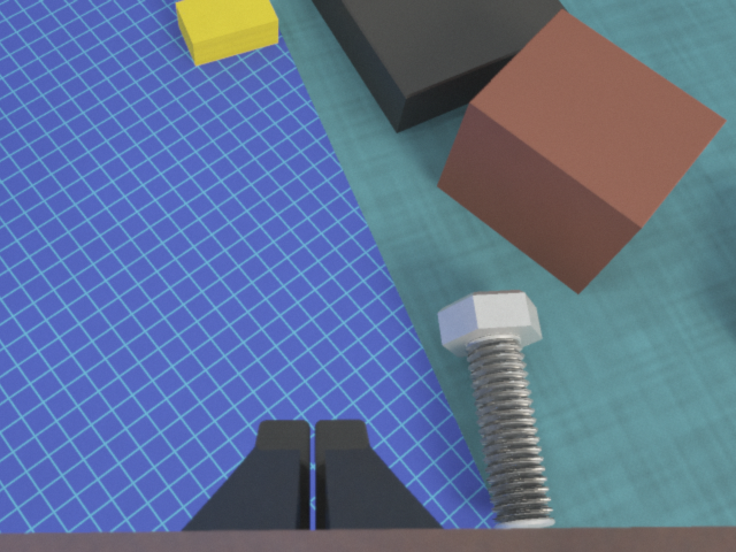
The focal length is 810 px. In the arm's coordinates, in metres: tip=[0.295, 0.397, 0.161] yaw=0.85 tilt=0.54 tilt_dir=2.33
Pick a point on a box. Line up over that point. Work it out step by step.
Box: pixel (431, 48)
Spot straight below the gripper: (294, 524)
Error right in the picture ≈ 0.053 m
Error up in the picture ≈ 0.178 m
Picture right, in the arm's axes = (cos(yaw), sin(yaw)) = (cos(0.85), sin(0.85)) = (0.660, 0.751)
Picture up, in the arm's axes = (-sin(yaw), cos(yaw)) = (-0.751, 0.660)
Move = error right × picture right + error up × picture up = 0.053 × (0.660, 0.751) + 0.178 × (-0.751, 0.660) = (-0.099, 0.157) m
Goal = tip + move = (0.295, 0.397) + (-0.099, 0.157) = (0.196, 0.554) m
Length of the move = √((-0.099)² + 0.157²) = 0.186 m
Lined up before moving (within 0.02 m)? 0.186 ≥ 0.02, so no
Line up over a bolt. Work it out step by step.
Bolt: pixel (503, 398)
Spot straight below the gripper: (294, 524)
Error right in the picture ≈ 0.068 m
Error up in the picture ≈ 0.037 m
Picture right, in the arm's axes = (cos(yaw), sin(yaw)) = (cos(0.85), sin(0.85)) = (0.660, 0.751)
Picture up, in the arm's axes = (-sin(yaw), cos(yaw)) = (-0.751, 0.660)
Move = error right × picture right + error up × picture up = 0.068 × (0.660, 0.751) + 0.037 × (-0.751, 0.660) = (0.017, 0.075) m
Goal = tip + move = (0.295, 0.397) + (0.017, 0.075) = (0.312, 0.472) m
Length of the move = √(0.017² + 0.075²) = 0.077 m
Lined up before moving (within 0.02 m)? 0.077 ≥ 0.02, so no
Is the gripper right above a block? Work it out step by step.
Block: pixel (574, 150)
Spot straight below the gripper: (294, 524)
Error right in the picture ≈ 0.090 m
Error up in the picture ≈ 0.112 m
Picture right, in the arm's axes = (cos(yaw), sin(yaw)) = (cos(0.85), sin(0.85)) = (0.660, 0.751)
Picture up, in the arm's axes = (-sin(yaw), cos(yaw)) = (-0.751, 0.660)
Move = error right × picture right + error up × picture up = 0.090 × (0.660, 0.751) + 0.112 × (-0.751, 0.660) = (-0.025, 0.142) m
Goal = tip + move = (0.295, 0.397) + (-0.025, 0.142) = (0.270, 0.539) m
Length of the move = √((-0.025)² + 0.142²) = 0.144 m
Lined up (within 0.02 m)? 0.144 ≥ 0.02, so no
